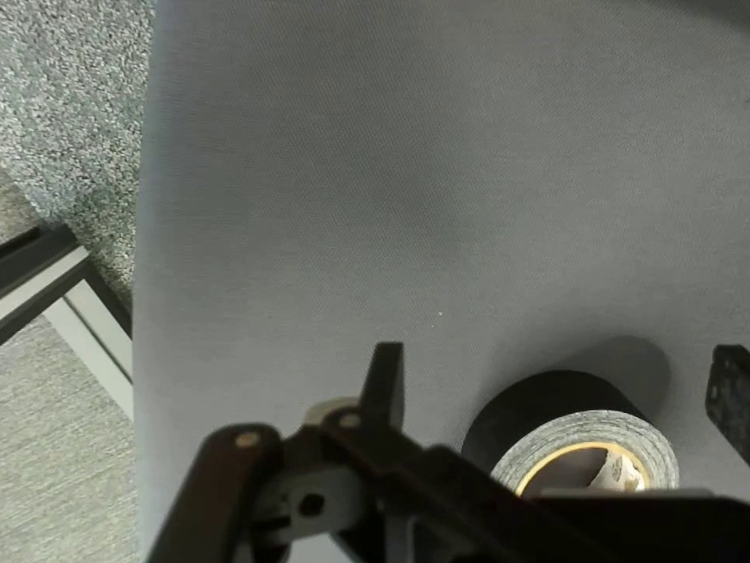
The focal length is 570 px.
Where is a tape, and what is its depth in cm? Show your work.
Pixel: (542, 407)
Edge pixels: (465, 436), (654, 427)
Size in pixels = sqrt((654 - 465)**2 + (436 - 427)**2) = 189 px
Physical size ~ 10.7 cm
Depth = focal length * physical size / size in pixels = 570 * 10.7 / 189 = 32.3 cm
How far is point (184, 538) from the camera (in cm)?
8.3
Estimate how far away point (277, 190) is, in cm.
28.4
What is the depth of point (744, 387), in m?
0.142
